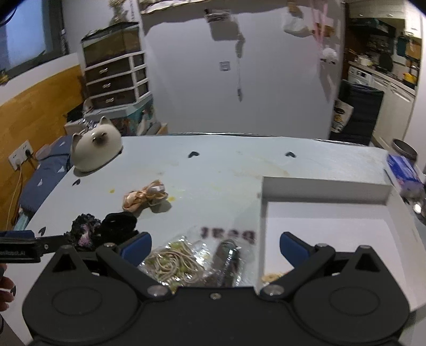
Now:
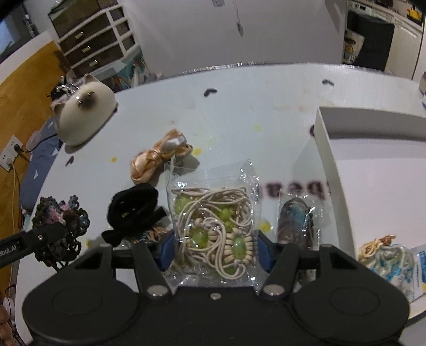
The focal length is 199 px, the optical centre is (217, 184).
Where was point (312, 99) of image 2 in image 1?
[271, 168]
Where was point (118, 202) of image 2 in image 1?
[109, 220]
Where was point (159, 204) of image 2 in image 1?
[136, 228]
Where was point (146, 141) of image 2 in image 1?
[139, 183]
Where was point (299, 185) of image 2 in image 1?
[236, 232]
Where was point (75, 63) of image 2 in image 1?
[94, 95]
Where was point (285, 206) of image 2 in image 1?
[221, 244]
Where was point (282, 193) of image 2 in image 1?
[222, 235]
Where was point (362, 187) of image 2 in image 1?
hidden
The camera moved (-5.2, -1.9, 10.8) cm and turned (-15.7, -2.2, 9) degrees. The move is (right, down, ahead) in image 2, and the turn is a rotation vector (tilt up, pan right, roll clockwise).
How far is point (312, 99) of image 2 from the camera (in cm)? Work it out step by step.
In image 1: (271, 168)
Lens distortion: too large to triangulate
Estimated depth: about 31.8 cm
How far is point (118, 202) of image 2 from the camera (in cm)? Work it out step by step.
In image 1: (109, 220)
Lens distortion: too large to triangulate
Estimated depth: about 20.5 cm
